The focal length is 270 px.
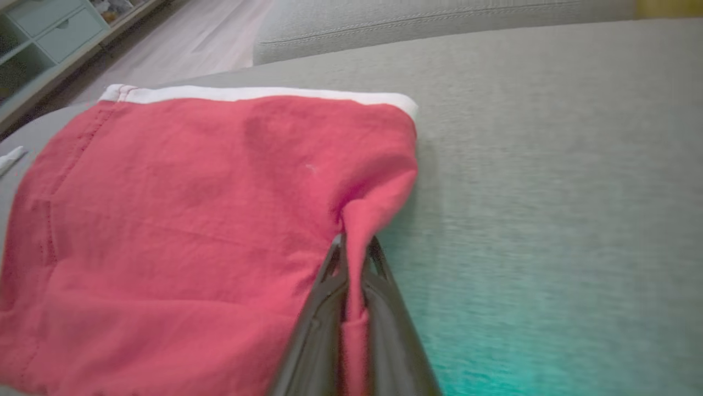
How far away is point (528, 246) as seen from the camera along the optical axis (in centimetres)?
10.5

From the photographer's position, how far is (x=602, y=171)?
0.381ft

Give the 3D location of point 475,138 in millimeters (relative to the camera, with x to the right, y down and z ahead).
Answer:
(65, -43, 141)

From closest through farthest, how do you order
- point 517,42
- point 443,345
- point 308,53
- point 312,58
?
1. point 443,345
2. point 517,42
3. point 312,58
4. point 308,53

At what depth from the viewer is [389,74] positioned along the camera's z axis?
0.649 feet

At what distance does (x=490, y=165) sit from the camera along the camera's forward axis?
0.425ft

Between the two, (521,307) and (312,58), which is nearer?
(521,307)

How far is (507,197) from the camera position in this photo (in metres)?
0.119

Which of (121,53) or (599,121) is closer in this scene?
(599,121)

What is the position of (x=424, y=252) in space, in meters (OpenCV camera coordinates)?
(0.030, 0.014, 0.113)

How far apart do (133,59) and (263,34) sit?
6.295ft

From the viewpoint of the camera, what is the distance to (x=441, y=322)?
9.8 cm

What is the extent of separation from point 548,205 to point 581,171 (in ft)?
0.083

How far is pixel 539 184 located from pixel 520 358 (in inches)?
2.92

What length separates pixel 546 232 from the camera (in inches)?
4.21

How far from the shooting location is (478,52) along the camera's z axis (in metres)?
0.192

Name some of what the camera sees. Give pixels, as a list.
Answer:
- red cloth (193, 193)

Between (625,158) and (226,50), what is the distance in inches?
66.18
